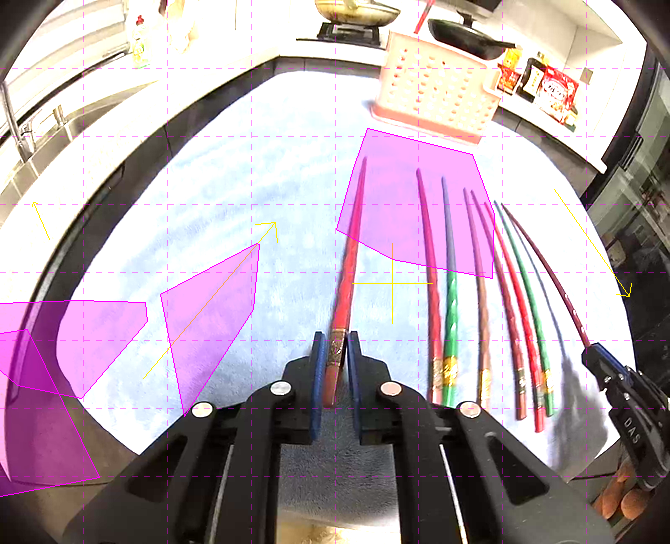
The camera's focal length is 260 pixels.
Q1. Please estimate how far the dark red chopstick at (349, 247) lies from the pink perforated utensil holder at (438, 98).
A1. 0.277 m

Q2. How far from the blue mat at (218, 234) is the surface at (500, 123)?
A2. 0.892 m

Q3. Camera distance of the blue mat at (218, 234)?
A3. 0.181 m

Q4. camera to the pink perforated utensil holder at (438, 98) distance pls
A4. 0.279 m

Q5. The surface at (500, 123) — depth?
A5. 0.615 m

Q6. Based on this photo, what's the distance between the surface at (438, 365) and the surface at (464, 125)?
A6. 0.351 m

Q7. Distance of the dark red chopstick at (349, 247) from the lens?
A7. 0.186 m

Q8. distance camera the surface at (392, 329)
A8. 0.158 m

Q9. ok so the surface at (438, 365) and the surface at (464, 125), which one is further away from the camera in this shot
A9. The surface at (464, 125)

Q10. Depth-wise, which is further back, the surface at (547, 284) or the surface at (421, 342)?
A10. The surface at (547, 284)

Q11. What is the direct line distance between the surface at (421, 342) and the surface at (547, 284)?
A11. 0.173 m

